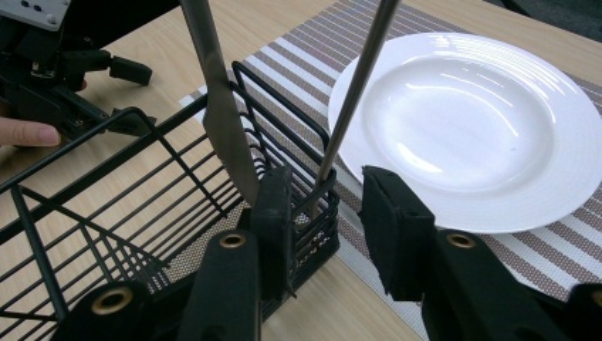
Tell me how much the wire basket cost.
Can't tell from the photo.
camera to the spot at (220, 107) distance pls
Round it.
16 centimetres or so.
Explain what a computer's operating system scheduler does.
It decides which program or thread gets to run on the processor and when.
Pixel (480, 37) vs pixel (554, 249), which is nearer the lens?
Pixel (554, 249) is closer.
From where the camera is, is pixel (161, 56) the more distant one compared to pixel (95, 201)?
Yes
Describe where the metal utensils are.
The metal utensils are standing in the black wire basket.
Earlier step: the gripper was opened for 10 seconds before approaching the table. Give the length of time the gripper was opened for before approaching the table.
10 seconds
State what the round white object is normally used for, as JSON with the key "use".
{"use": "serving food"}
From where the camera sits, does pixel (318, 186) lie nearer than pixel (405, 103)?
Yes
